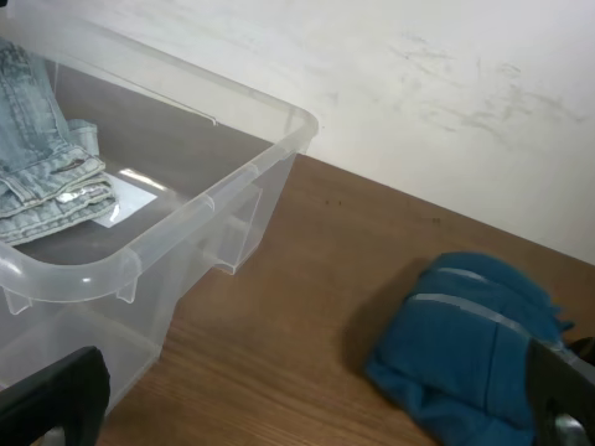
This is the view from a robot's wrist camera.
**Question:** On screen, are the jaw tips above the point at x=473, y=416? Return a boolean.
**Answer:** true

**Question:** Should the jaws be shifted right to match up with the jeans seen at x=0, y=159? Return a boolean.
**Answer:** false

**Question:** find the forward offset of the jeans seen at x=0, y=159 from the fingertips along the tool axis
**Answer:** 0.250 meters

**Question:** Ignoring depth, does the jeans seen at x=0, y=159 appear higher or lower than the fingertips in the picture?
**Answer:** higher

